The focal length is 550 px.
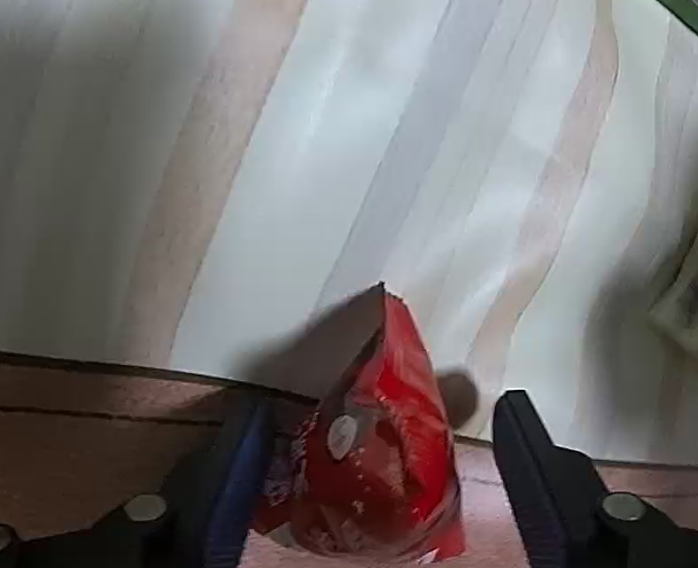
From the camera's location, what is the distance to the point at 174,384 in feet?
0.411

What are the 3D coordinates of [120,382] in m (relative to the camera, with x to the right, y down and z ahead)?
(-0.055, 0.024, 0.121)

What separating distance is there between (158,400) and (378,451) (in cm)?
5.9

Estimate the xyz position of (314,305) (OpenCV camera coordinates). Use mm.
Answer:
(-8, 5, 131)

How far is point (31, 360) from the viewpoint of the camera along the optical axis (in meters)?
0.113

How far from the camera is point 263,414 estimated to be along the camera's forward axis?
112 millimetres

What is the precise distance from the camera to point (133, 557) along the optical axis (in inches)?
2.69

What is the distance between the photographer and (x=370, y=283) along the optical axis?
0.134 m

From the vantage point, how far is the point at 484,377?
149 mm

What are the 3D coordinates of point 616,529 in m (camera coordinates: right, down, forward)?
(0.040, 0.039, 0.070)

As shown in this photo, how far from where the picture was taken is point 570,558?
0.071 meters

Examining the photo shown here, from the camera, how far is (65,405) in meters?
0.118

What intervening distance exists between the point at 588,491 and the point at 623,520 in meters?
0.011

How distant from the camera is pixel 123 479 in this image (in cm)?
12.5
